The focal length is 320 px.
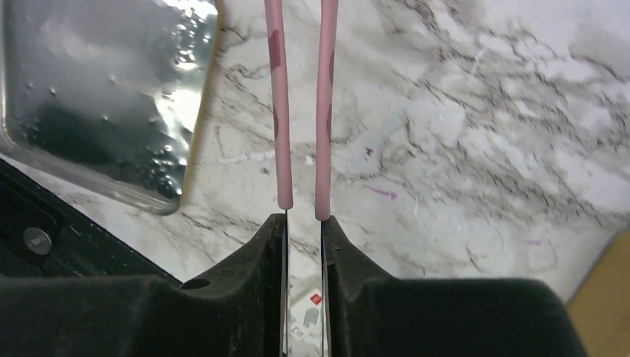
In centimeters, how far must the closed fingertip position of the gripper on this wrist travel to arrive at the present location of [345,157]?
10.8

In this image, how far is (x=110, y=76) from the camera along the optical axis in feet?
0.827

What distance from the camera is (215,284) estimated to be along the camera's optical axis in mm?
69

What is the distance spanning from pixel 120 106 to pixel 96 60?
0.038m

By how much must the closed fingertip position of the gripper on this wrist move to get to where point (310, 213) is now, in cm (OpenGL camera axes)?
(0.0, -0.8, -11.7)

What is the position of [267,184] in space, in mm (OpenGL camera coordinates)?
(-40, -4, -264)

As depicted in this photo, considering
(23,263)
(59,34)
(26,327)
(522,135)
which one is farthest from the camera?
(23,263)

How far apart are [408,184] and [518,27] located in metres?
0.124

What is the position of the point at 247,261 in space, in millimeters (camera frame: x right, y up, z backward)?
(-19, -23, -90)

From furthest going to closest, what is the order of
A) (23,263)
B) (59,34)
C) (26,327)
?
(23,263) → (59,34) → (26,327)

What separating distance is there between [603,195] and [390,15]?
198 millimetres

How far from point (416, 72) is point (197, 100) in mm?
163

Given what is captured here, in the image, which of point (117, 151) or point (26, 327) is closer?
point (26, 327)

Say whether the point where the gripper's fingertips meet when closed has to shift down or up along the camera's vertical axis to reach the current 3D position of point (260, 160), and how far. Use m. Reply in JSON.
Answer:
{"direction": "up", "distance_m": 0.035}

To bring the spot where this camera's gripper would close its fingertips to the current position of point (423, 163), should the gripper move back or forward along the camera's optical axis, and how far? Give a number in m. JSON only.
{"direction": "forward", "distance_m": 0.091}

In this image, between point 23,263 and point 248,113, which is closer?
point 248,113

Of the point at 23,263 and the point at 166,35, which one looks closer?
the point at 166,35

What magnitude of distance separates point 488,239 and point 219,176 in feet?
0.726

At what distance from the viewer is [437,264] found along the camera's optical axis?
264mm

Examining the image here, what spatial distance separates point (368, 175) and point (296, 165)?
57mm

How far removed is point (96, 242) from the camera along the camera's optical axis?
12.22 inches

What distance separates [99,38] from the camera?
24.4 cm

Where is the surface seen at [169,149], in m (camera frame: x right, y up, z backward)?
(-0.121, 0.026, -0.264)

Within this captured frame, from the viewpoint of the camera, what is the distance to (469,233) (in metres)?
0.251

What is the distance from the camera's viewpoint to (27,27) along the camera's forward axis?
25.1cm

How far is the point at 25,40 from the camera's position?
25.4 cm

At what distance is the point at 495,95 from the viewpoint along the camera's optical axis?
0.715ft
